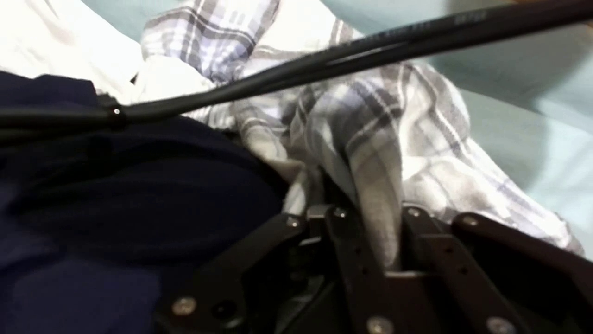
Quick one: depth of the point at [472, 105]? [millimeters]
305 millimeters from the camera.
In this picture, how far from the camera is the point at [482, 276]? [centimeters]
I'd estimate 8.7 centimeters.
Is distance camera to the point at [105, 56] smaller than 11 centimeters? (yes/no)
No
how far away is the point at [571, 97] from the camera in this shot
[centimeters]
Looks like 32.4 centimeters.
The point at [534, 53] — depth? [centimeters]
32.2 centimeters, roughly.
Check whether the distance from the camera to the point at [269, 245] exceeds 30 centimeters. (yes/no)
No
